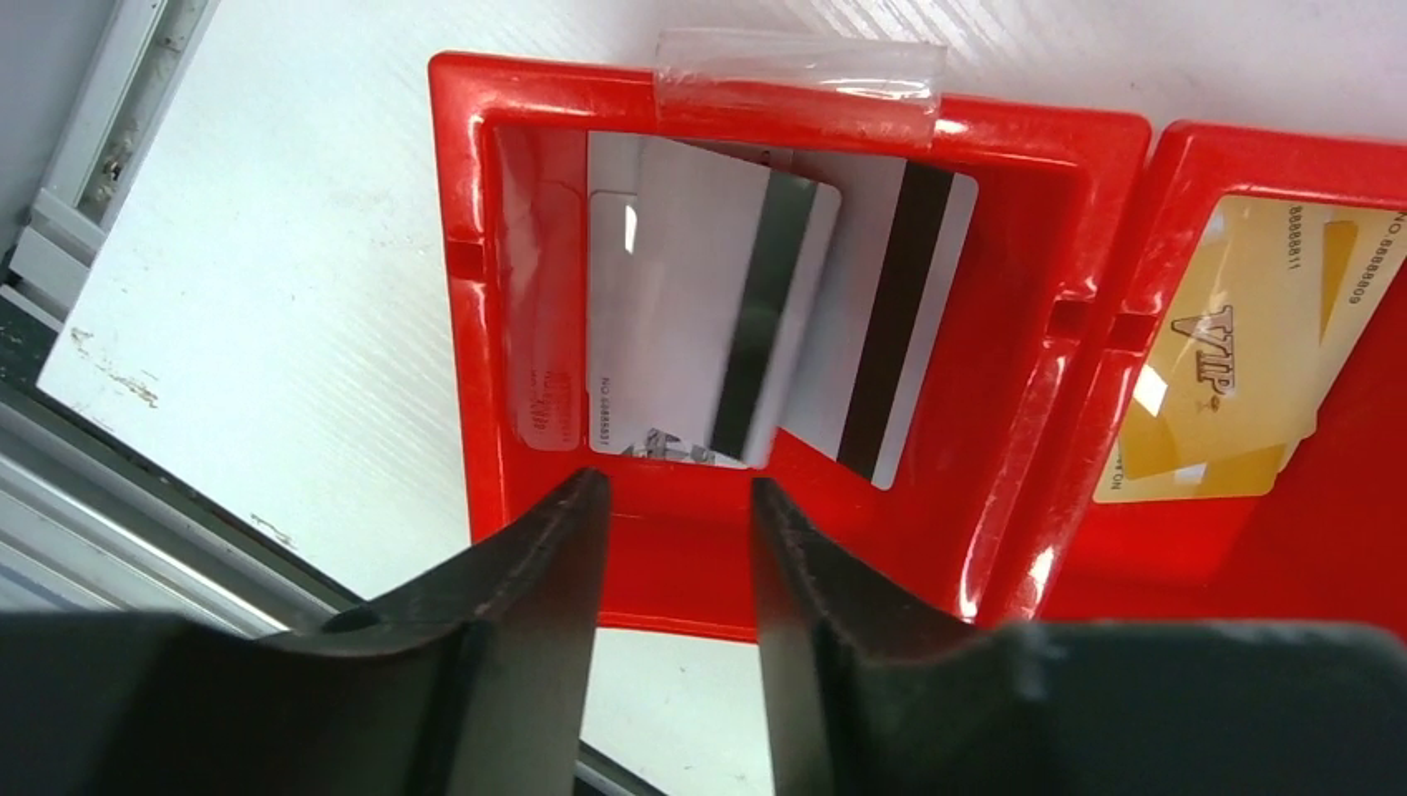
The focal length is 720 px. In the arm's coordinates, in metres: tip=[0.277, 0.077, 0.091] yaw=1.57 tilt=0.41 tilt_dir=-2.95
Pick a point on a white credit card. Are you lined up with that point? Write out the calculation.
White credit card: pixel (705, 281)
Spot straight below the gripper: (705, 348)
Offset right in the picture ≈ 0.000 m
Offset up in the picture ≈ 0.021 m
Picture right, in the arm's axes = (cos(yaw), sin(yaw)) = (cos(1.57), sin(1.57)) = (0.001, 1.000)
Picture up, in the arm's axes = (-sin(yaw), cos(yaw)) = (-1.000, 0.001)
Move = offset right × picture right + offset up × picture up = 0.000 × (0.001, 1.000) + 0.021 × (-1.000, 0.001) = (-0.021, 0.000) m
New position = tip + move = (0.277, 0.077) + (-0.021, 0.000) = (0.256, 0.077) m
Length of the move = √((-0.021)² + 0.000²) = 0.021 m
Lined up (within 0.02 m)? 0.021 ≥ 0.02, so no
